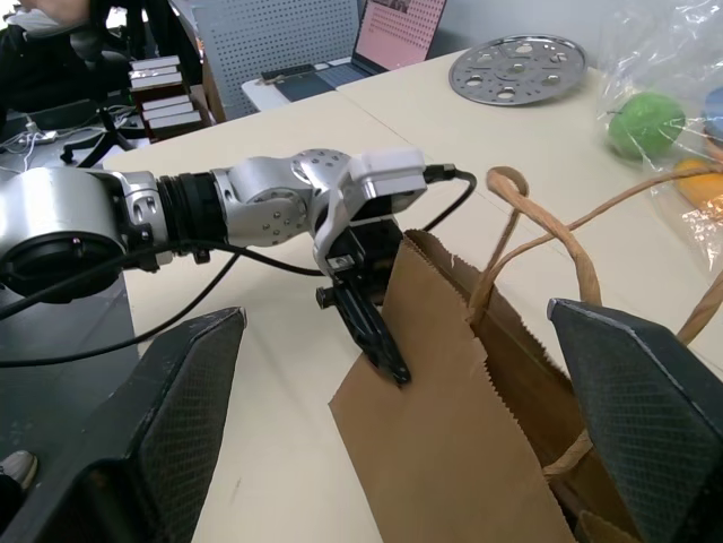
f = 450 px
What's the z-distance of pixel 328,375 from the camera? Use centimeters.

36.5 cm

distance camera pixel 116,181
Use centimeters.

29.0 cm

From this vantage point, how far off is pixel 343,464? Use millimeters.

318 mm

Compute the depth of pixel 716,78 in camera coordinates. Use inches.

20.2 in

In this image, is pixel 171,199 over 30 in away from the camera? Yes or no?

No

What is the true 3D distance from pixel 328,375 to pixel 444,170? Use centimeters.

18.9 cm

